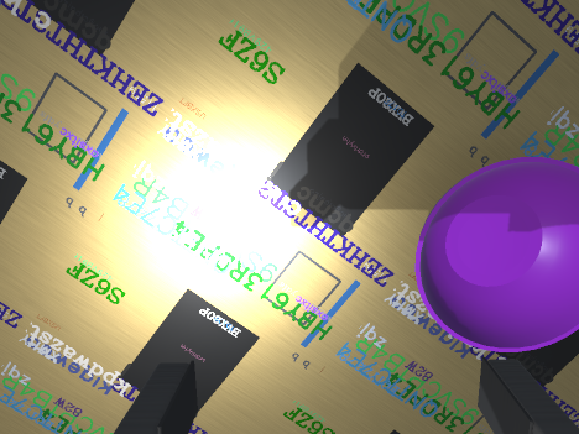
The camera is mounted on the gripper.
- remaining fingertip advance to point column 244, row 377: 0.14m
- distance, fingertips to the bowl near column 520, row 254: 0.19m
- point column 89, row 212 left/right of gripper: left
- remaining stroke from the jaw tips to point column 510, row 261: 0.13m
